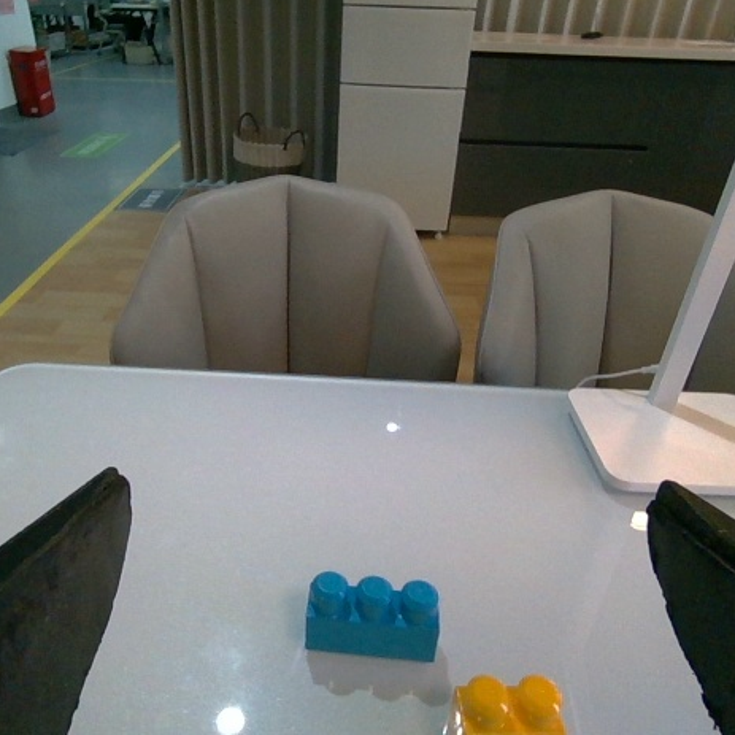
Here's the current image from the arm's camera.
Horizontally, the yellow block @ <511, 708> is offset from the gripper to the right.
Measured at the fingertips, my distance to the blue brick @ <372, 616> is 37.5cm.
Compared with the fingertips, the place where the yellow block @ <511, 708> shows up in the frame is lower.
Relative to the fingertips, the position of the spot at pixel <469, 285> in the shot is higher.
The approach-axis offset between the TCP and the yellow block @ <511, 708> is 14.9cm.
